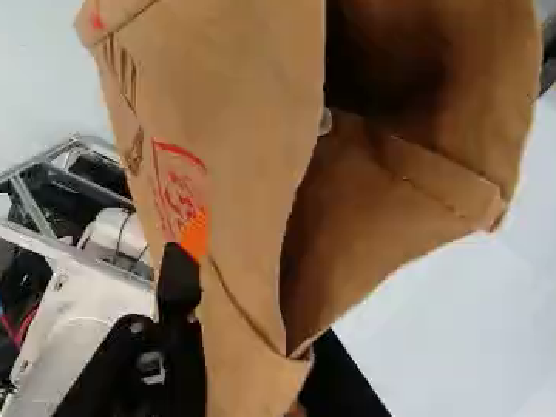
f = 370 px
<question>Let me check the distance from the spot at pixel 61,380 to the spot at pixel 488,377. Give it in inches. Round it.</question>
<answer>about 62 inches</answer>
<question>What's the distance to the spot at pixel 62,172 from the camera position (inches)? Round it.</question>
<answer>about 27 inches</answer>
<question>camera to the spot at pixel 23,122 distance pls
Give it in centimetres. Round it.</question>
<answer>about 93 centimetres</answer>
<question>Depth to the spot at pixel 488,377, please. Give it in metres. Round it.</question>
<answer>about 1.54 metres</answer>
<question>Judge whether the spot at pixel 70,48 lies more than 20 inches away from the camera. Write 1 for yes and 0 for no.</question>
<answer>1</answer>
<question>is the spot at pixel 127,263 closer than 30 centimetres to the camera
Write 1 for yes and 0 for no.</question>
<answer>0</answer>
